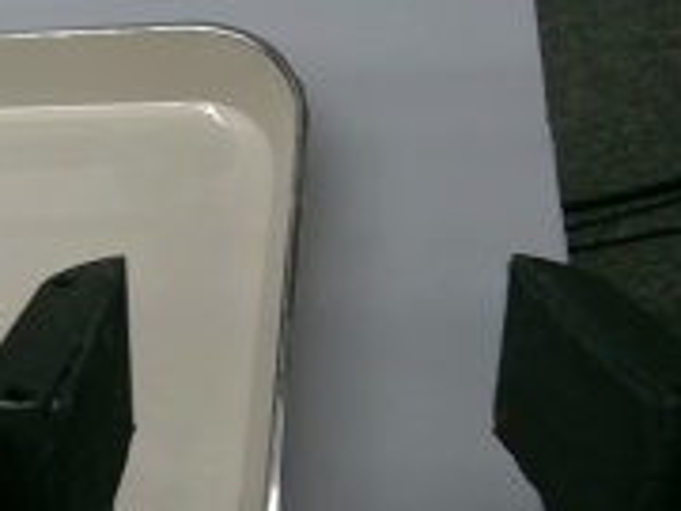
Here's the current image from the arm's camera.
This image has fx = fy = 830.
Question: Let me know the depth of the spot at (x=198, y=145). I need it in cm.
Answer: Approx. 18.5 centimetres.

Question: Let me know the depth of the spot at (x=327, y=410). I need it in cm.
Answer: Approx. 15.1 centimetres.

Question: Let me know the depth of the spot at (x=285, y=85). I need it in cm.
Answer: Approx. 17.0 centimetres.

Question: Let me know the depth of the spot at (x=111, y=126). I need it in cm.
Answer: Approx. 19.1 centimetres.

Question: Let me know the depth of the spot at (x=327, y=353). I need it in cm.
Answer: Approx. 15.8 centimetres.

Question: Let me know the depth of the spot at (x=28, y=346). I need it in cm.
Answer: Approx. 7.7 centimetres.

